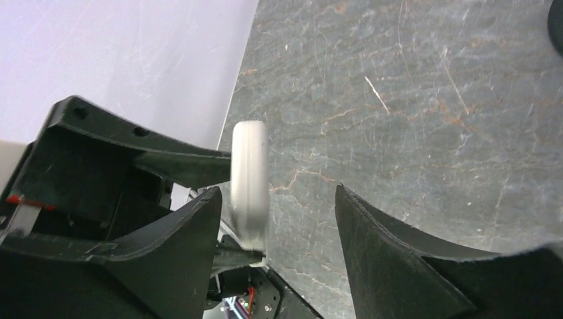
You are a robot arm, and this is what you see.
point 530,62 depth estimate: 26 centimetres.
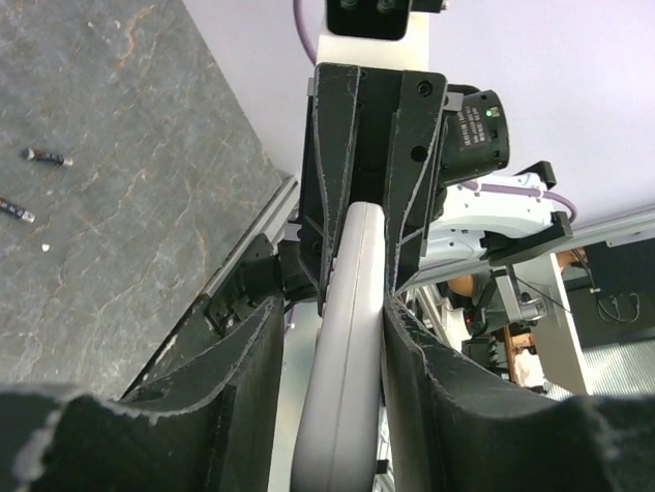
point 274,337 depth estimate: 12 centimetres.
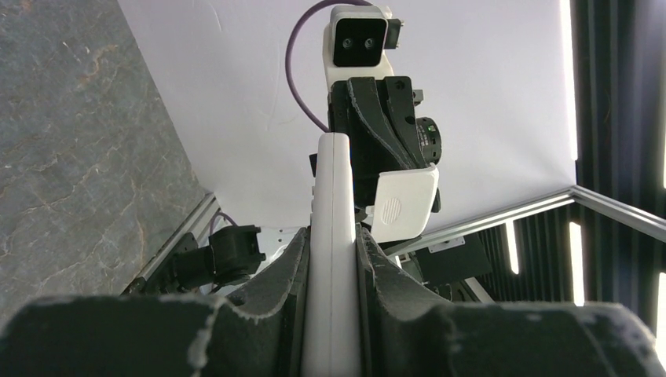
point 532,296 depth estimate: 390 centimetres.
